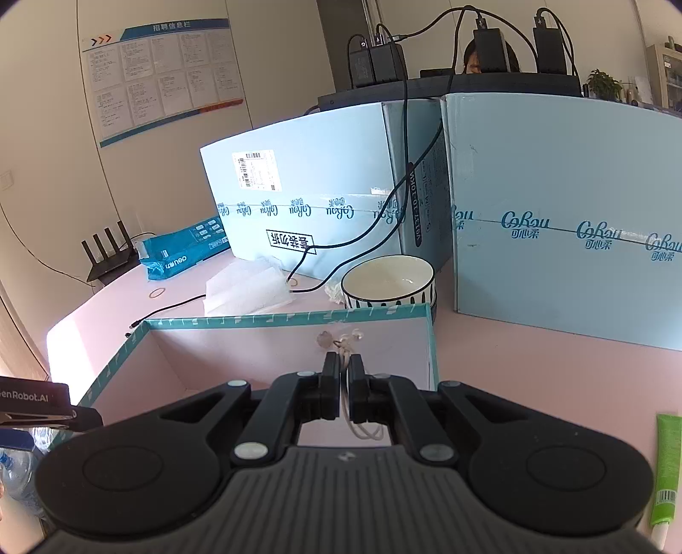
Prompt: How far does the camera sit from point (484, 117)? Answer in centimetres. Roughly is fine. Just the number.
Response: 26

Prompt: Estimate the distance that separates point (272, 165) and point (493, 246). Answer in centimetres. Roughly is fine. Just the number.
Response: 36

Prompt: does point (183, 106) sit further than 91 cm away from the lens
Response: Yes

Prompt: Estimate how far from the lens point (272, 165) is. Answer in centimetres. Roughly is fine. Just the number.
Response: 48

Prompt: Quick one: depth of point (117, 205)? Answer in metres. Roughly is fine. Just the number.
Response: 1.48

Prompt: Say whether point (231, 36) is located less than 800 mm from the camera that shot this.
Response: No

